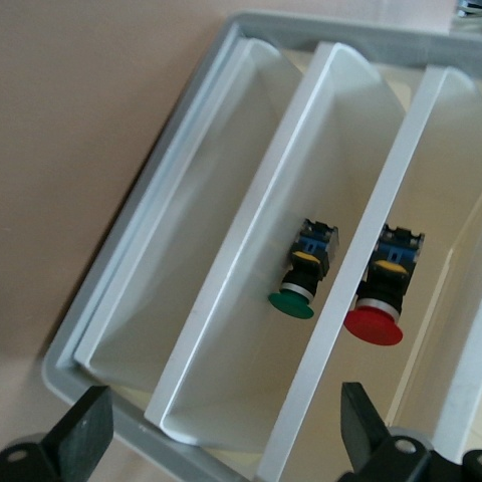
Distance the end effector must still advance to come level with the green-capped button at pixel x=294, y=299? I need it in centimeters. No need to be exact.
Around 14 centimeters forward.
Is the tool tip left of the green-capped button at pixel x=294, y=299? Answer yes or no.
Yes
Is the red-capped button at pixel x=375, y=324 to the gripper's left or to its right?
It's right for the red-capped button at pixel x=375, y=324.
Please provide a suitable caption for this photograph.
Two push-button switches rest in separate compartments of a divided tray beneath a robotic gripper.
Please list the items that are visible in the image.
Green-capped button, red-capped button, white bins, grey tray, black gripper fingers
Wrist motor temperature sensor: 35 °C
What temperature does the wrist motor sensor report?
35 °C
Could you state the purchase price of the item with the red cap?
The price cannot be determined from the photo.
